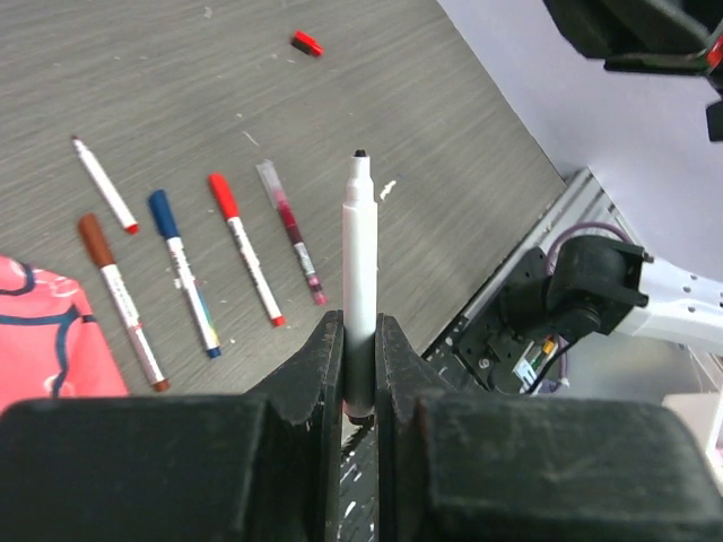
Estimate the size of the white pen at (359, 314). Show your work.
Physical span ≈ 7.5 cm
Opposite edges: (359, 150), (359, 421)
Apparent span = 421 − 150 = 271 px
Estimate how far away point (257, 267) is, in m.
0.376
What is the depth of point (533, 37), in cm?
61.5
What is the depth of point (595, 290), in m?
0.381
